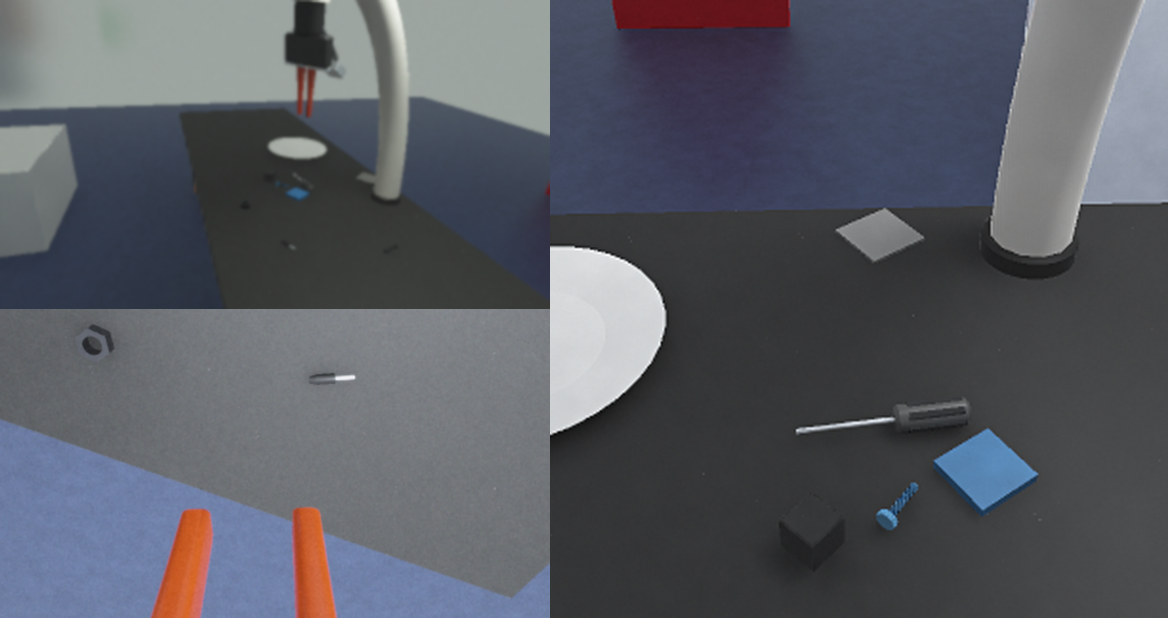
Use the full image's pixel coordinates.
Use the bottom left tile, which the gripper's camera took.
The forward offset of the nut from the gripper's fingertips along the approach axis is 28.6 cm.
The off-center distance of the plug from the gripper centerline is 5.3 cm to the right.
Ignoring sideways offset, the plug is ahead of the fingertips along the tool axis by 27.9 cm.
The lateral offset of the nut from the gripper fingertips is 15.7 cm to the left.
